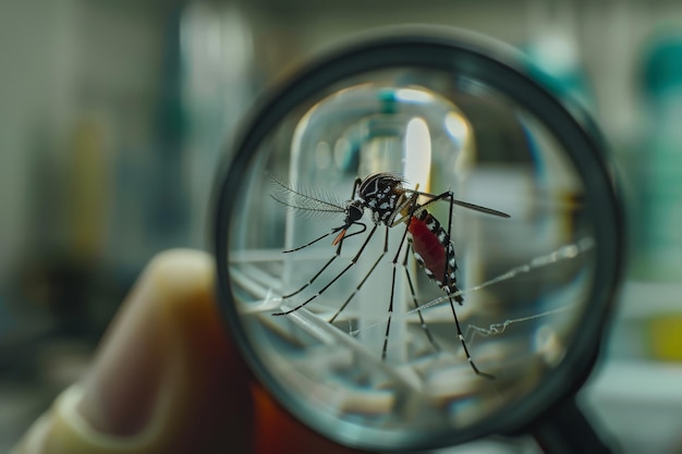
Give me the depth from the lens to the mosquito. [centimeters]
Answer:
3.4 cm.
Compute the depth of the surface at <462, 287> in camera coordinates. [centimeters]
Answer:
3.5 cm.
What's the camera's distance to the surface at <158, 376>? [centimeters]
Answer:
4.7 cm.
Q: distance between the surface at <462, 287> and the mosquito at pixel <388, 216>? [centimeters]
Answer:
0.4 cm.
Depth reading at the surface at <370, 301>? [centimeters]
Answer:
3.5 cm.
